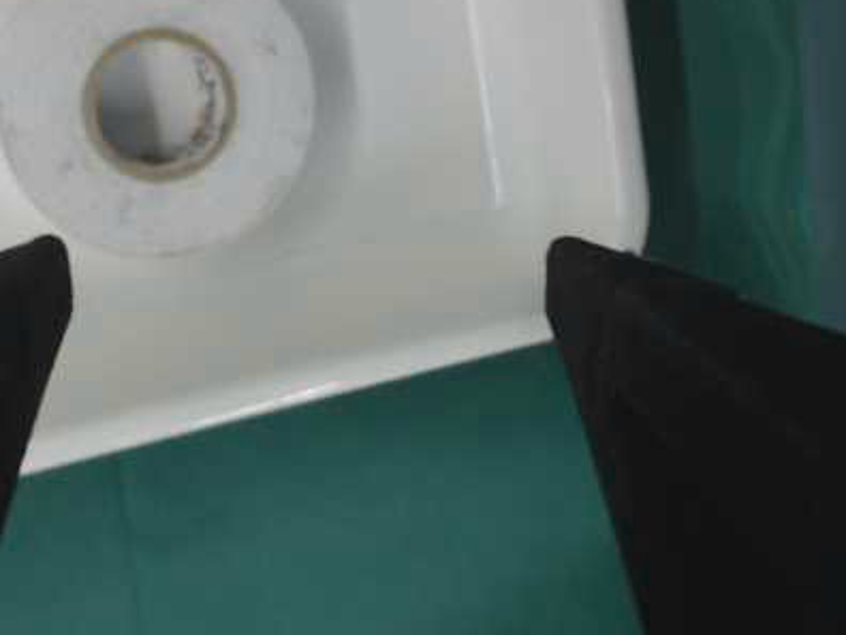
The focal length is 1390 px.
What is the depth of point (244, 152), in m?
0.332
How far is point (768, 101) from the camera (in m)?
0.388
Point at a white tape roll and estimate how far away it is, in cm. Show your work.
Pixel: (154, 80)
Opposite edges: (0, 137), (309, 59)
Size in the image = sqrt((309 - 0)^2 + (137 - 59)^2) = 319 px
Actual size: about 7.4 cm
Distance = focal length * actual size / size in the image = 1390 * 7.4 / 319 = 32.2 cm
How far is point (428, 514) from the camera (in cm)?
38.1
